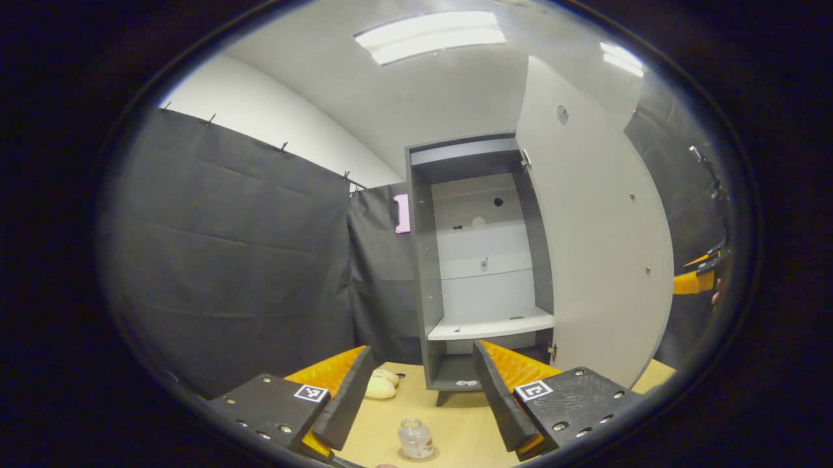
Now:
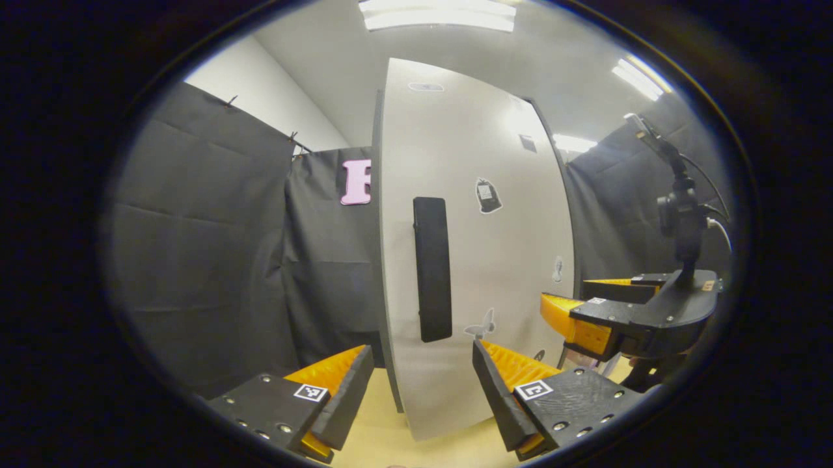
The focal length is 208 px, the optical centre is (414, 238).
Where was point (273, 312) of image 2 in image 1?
[338, 321]
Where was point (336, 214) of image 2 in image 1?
[392, 241]
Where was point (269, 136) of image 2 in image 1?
[325, 177]
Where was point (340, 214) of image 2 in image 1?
[395, 241]
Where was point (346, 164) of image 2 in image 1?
[396, 198]
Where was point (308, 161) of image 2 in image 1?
[363, 197]
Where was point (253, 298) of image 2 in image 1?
[322, 309]
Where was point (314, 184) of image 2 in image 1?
[372, 217]
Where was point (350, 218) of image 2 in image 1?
[403, 244]
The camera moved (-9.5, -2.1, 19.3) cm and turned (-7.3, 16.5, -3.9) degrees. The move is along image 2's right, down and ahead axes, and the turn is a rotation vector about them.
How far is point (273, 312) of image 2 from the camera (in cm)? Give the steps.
In image 1: (338, 321)
Lens distortion: too large to triangulate
Depth ≈ 78.4 cm
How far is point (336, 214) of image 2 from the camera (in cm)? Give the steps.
In image 1: (392, 241)
Lens distortion: small
Without the rotation = (392, 241) rotated by (7.3, -16.5, 3.9) degrees = (328, 210)
Shift in x = 328 - 336 = -8 px, too small to triangulate
Depth ≈ 105.3 cm
